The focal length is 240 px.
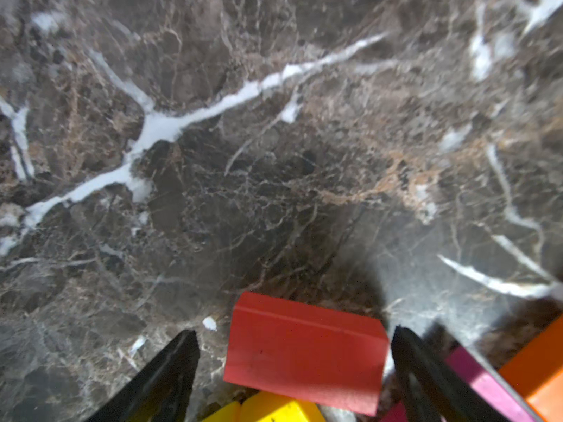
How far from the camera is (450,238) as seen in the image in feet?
0.311

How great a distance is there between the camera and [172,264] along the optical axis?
0.363ft

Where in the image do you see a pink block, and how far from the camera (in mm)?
(478, 379), 84 mm

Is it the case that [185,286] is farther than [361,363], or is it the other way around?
[185,286]

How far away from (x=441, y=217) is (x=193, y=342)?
0.110 meters

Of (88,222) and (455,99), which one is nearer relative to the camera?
(455,99)

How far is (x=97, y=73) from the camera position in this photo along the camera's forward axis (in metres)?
0.108

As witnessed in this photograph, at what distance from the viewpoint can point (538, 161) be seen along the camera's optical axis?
88mm

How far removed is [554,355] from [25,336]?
229mm

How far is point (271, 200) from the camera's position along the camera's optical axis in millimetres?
103

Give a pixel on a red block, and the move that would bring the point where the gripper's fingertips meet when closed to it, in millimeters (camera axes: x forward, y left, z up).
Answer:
(305, 352), offset (-4, -5, -3)

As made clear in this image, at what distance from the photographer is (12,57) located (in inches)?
4.41

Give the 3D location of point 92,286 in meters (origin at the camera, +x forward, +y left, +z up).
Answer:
(0.116, 0.089, -0.033)

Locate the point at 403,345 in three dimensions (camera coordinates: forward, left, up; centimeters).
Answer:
(8.6, -4.5, -4.6)

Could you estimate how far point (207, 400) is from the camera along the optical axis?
0.114 m

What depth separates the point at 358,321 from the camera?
9.5 centimetres

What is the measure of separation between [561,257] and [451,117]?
2.69 inches

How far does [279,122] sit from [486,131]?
0.083 m
